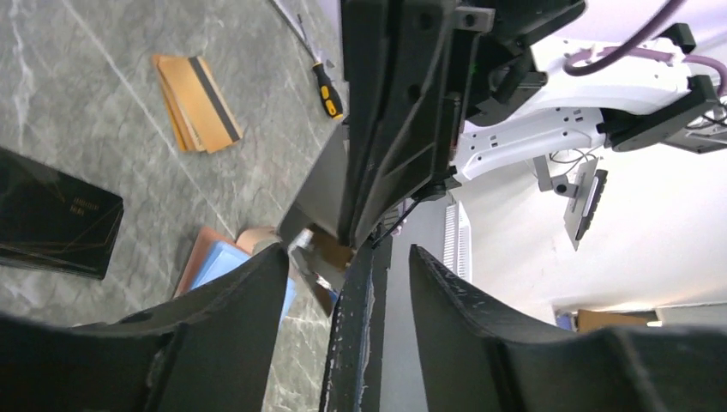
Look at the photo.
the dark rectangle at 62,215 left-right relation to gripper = Left
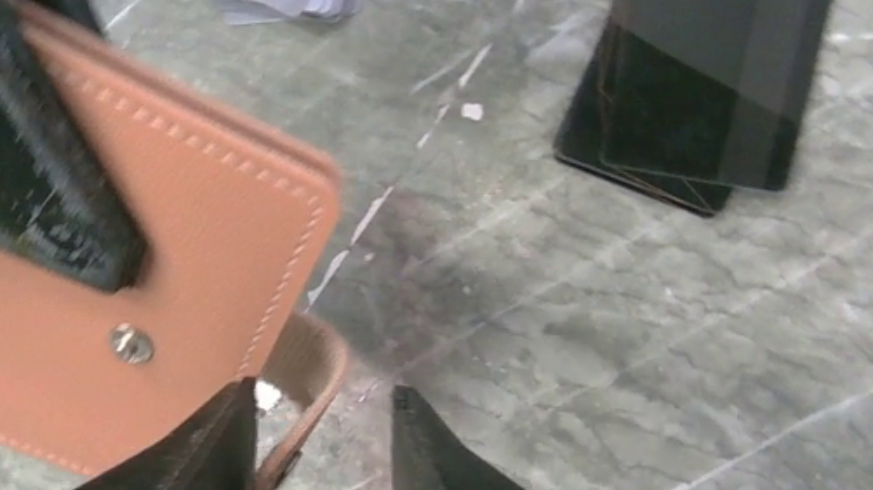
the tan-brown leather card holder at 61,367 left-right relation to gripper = Left
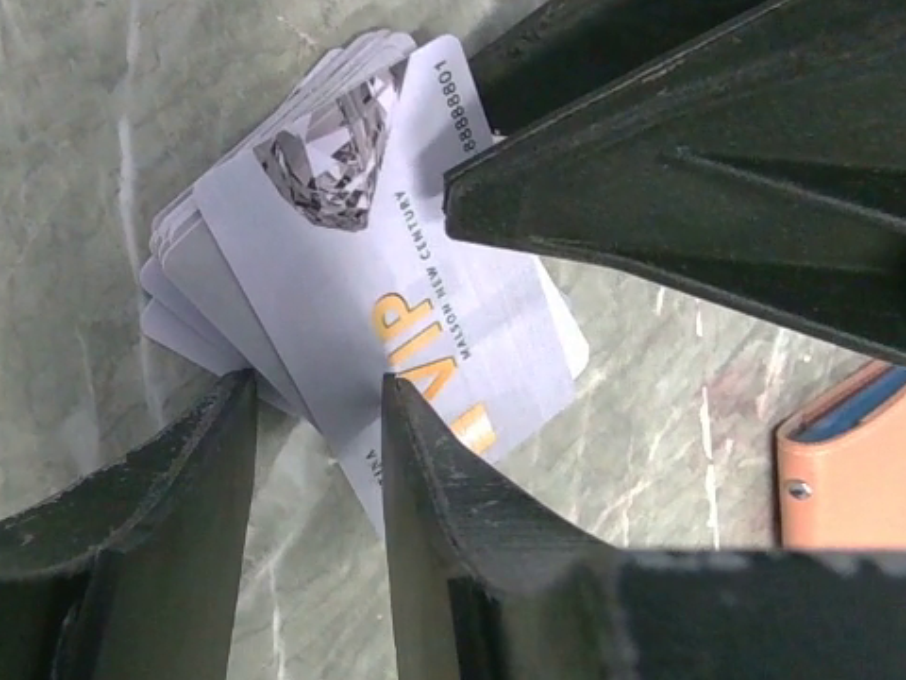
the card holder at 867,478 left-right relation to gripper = Right
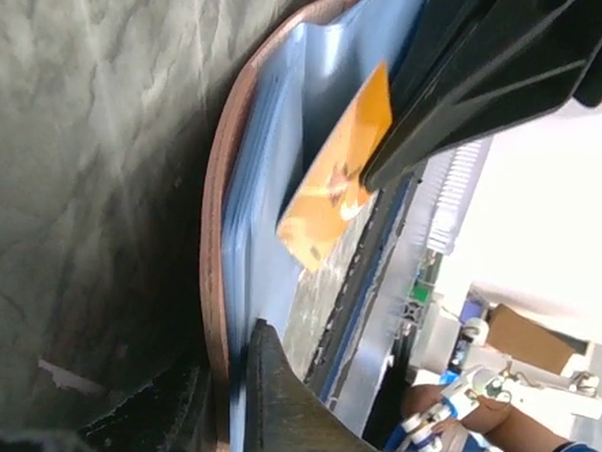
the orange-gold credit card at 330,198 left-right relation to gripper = Right
